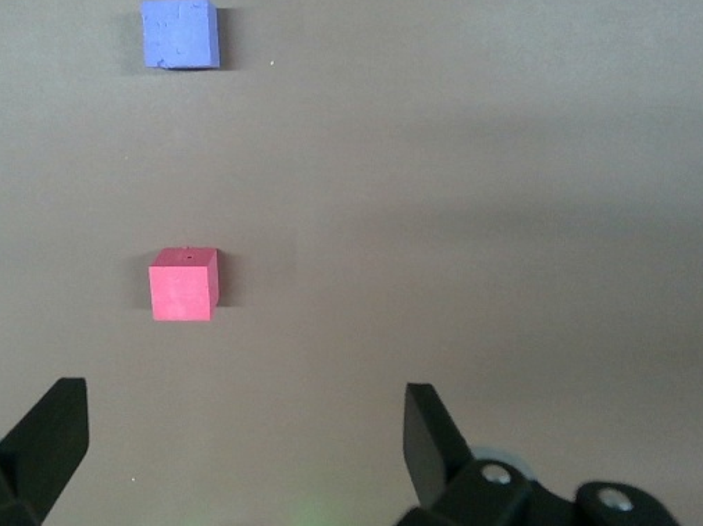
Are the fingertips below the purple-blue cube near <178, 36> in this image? yes
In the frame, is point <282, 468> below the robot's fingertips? yes
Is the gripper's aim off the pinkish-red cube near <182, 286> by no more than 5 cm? no
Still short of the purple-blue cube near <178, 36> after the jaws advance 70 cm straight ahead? no
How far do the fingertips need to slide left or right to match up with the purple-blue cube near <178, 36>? left by 3.3 in
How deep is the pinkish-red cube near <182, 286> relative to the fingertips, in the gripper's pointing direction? 14.7 in
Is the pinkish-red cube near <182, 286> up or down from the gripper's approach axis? down
